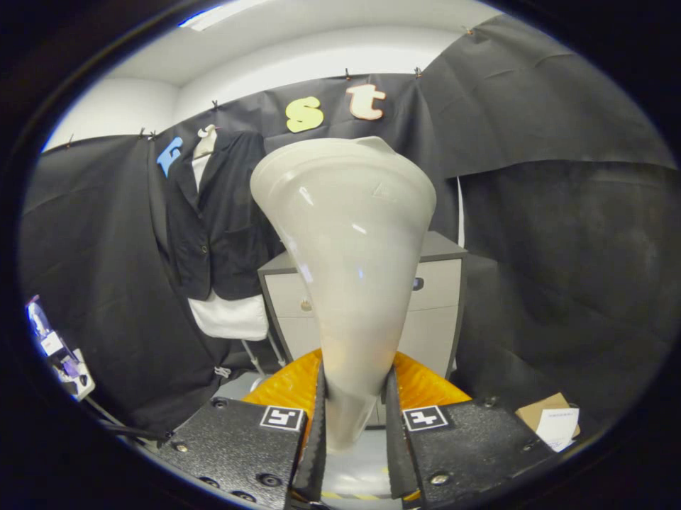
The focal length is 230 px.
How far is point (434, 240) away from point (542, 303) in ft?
1.49

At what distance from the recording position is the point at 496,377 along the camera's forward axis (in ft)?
2.28

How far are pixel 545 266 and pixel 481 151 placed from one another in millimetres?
493

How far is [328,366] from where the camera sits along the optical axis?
106 millimetres

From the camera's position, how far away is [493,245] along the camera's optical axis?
29.61 inches

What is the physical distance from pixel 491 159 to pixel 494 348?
34.87 inches

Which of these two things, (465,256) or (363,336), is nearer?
(363,336)

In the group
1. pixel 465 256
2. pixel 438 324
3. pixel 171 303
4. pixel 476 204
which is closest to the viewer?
pixel 465 256

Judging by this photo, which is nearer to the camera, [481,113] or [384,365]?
[384,365]

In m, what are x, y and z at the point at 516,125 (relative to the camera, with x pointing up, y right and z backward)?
(0.435, 0.490, -0.390)

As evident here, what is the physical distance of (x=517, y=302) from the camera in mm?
626

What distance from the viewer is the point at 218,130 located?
0.63 meters

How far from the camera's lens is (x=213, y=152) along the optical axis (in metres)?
0.61

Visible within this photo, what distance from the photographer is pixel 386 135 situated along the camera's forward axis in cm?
95.0

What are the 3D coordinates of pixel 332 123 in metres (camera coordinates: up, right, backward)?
(0.753, -0.057, -0.961)

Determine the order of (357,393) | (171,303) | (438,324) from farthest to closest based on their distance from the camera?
(171,303) > (438,324) > (357,393)

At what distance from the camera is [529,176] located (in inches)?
18.43

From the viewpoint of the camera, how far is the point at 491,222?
0.74m

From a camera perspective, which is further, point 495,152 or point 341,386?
point 495,152

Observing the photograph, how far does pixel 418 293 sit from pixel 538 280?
0.43 meters

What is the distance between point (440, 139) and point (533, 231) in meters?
0.63

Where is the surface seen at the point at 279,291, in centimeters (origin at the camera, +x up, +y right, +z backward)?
(-11.2, -16.6, -59.5)
